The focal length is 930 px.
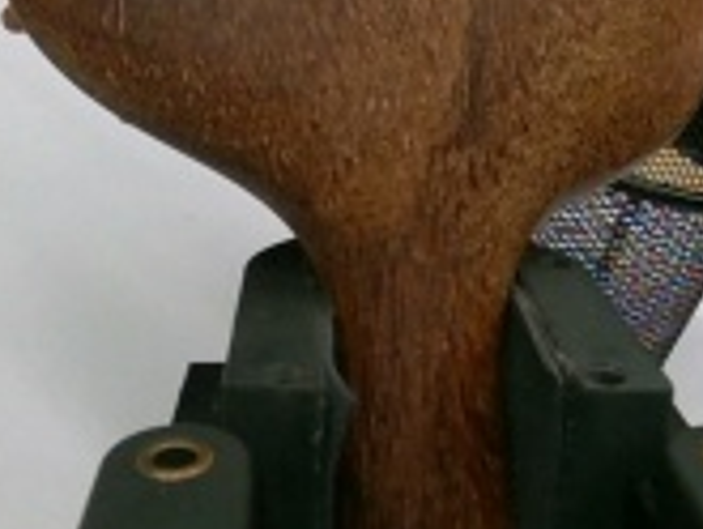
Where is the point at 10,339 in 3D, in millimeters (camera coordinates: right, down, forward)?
(-102, 22, 275)

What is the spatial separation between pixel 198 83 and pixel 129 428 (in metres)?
0.195

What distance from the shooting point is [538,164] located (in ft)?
0.271

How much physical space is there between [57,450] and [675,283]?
0.583 ft

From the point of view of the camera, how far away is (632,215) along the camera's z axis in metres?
0.246

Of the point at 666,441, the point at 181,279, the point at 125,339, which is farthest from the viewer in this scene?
the point at 181,279

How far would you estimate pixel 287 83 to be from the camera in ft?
0.263

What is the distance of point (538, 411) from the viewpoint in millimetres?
78

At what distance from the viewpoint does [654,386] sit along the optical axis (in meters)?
0.073

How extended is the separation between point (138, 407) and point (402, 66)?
20.6 cm

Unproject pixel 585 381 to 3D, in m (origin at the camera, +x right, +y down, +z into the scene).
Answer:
(0.018, 0.009, 0.074)

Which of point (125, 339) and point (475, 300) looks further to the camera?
point (125, 339)

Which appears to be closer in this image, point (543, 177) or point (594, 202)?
point (543, 177)

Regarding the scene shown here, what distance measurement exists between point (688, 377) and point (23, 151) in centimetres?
26.3

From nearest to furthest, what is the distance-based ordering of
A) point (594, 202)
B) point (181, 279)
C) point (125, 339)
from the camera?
point (594, 202), point (125, 339), point (181, 279)

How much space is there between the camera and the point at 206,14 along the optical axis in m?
0.080

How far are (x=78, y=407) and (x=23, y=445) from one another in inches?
0.79

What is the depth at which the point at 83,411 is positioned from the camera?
0.851 ft

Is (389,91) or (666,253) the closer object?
(389,91)

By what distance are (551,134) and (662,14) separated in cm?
1.5

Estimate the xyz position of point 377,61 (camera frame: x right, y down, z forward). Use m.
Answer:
(0.002, -0.018, 0.080)

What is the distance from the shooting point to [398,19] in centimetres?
8.0

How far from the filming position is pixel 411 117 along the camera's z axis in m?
0.081
